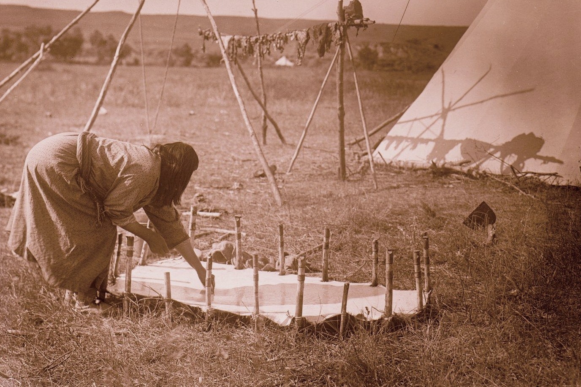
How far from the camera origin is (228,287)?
2.99m

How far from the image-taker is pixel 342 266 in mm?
3350

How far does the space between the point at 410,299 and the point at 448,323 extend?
28cm

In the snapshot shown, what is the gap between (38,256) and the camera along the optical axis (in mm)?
2611

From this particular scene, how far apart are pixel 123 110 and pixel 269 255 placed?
10040 mm

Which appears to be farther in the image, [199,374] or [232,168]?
[232,168]

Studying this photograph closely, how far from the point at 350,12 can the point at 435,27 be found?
3.39ft

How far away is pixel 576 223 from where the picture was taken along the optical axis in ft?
10.9

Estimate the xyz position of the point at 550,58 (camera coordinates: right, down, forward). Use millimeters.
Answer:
(2527, -1318, 4746)

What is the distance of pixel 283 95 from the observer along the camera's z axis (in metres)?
14.3

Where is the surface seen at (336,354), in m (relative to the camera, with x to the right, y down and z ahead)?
(0.21, 0.73, 2.21)

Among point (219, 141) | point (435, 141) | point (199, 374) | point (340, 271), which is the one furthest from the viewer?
point (219, 141)

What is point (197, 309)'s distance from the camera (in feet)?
8.63

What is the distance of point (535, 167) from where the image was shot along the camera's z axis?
484 cm

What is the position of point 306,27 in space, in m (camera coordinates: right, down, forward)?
(0.17, -1.81, 5.33)

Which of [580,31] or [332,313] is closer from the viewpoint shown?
[332,313]

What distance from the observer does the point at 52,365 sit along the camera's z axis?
7.48ft

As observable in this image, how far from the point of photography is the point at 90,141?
2580 millimetres

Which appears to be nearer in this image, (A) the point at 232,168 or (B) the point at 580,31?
(B) the point at 580,31

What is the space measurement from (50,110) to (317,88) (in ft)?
25.5

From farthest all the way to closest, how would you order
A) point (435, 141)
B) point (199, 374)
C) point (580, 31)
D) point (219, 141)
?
point (219, 141) > point (435, 141) > point (580, 31) > point (199, 374)

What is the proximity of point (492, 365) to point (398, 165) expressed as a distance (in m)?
4.28

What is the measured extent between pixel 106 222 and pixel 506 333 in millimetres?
2153
